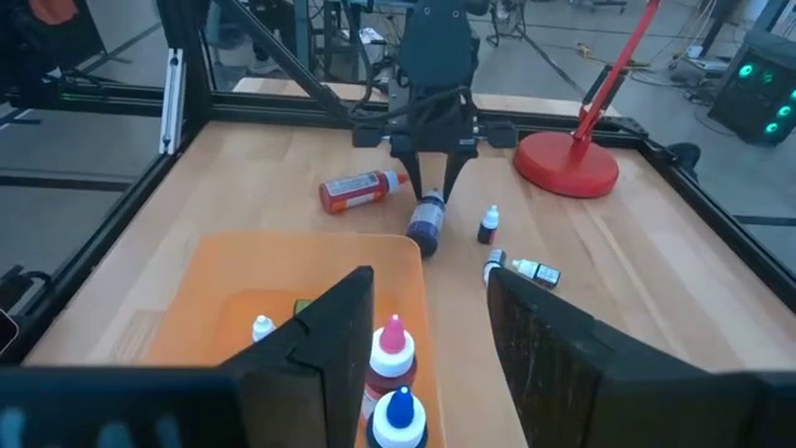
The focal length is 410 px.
Operator: How far are the pincers' tips from the bottle @ (427, 224)?
[1] 32.5 centimetres
[2] 15.7 centimetres
Robot: [1]
